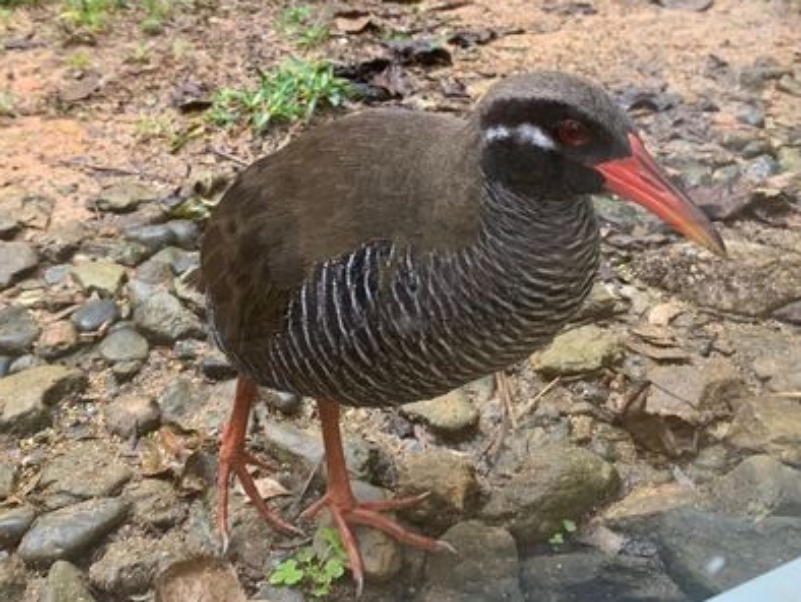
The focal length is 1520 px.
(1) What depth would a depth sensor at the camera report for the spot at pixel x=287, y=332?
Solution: Maybe 59.0 centimetres.
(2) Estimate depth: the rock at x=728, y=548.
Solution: Roughly 56.5 centimetres.
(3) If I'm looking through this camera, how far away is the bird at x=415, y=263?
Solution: It's 57.0 centimetres away.
